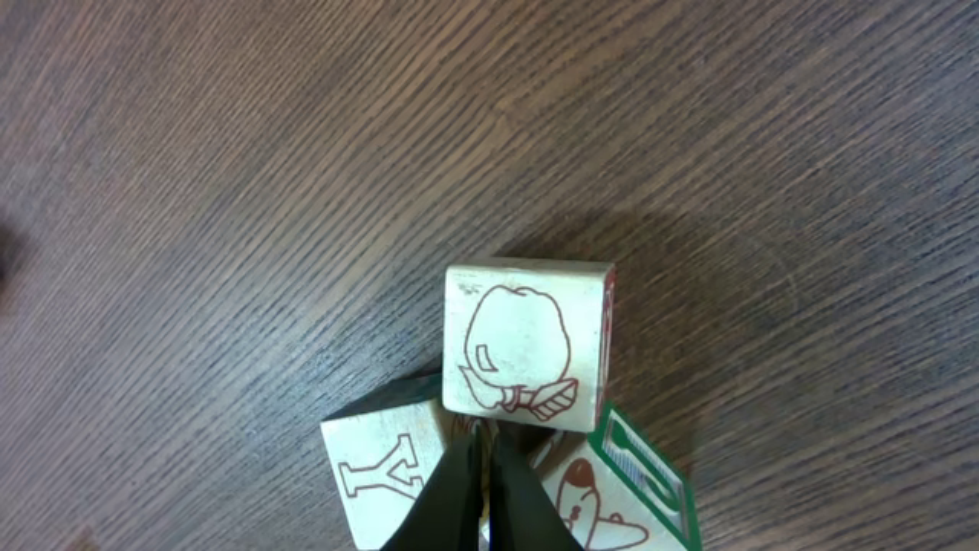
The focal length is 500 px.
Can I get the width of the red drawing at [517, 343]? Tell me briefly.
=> The real-world width of the red drawing at [517, 343] is close to 20 mm.
